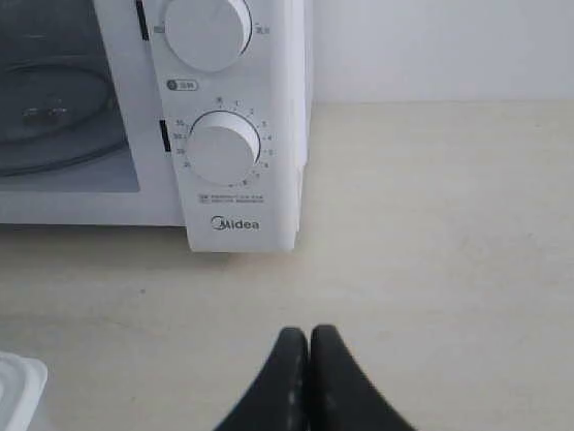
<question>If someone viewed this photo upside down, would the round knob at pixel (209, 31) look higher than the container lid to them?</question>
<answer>no</answer>
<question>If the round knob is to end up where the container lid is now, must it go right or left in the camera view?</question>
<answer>left</answer>
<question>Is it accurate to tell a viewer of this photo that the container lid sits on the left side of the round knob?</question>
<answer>yes</answer>
